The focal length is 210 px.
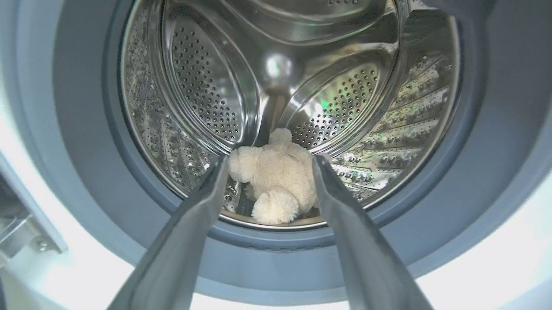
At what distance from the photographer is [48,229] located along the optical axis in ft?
0.510

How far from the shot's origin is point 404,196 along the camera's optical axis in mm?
225

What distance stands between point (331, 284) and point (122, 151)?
229 millimetres

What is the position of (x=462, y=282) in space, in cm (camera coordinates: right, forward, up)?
(18.1, 18.9, -12.6)

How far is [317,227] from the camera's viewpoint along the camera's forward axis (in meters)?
0.274

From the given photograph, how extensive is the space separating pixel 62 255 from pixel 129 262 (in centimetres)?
6.3

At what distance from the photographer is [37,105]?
0.352 ft

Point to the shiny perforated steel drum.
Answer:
[202, 99]

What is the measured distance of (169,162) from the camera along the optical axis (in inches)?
10.08

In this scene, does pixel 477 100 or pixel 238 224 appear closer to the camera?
pixel 477 100

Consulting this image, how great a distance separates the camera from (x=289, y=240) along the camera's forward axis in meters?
0.263

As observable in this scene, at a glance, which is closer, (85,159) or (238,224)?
(85,159)

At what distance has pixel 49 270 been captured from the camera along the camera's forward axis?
0.574 ft

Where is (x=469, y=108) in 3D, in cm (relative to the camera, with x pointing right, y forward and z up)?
(16.4, 16.7, 3.5)

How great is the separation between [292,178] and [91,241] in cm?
24.2

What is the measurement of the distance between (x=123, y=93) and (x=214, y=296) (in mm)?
207

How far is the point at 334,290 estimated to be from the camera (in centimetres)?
19.9

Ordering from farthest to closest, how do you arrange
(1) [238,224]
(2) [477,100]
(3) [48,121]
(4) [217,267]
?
(1) [238,224], (4) [217,267], (2) [477,100], (3) [48,121]
